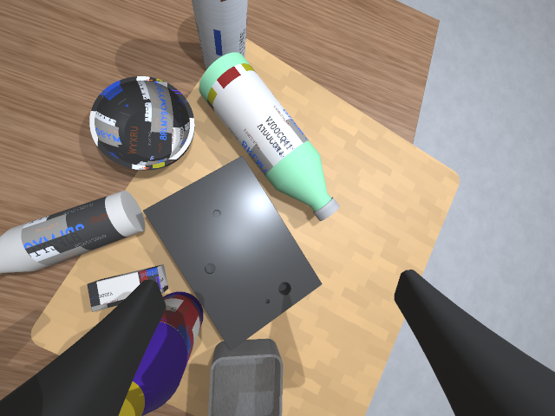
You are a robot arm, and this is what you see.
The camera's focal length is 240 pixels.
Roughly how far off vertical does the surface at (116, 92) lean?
15 degrees

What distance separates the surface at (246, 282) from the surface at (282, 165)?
0.130m

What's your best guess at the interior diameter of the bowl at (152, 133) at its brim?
0.096m

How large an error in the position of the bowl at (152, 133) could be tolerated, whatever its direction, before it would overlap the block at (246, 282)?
0.032m

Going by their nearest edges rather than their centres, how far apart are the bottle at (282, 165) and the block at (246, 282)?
0.008m

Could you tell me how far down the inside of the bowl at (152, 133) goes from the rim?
0.029m

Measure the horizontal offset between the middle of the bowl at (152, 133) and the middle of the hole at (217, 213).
0.127m

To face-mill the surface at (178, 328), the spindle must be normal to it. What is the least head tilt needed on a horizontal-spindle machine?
0 degrees

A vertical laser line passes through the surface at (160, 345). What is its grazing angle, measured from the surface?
27 degrees

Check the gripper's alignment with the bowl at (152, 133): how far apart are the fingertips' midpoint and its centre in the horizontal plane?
0.184m

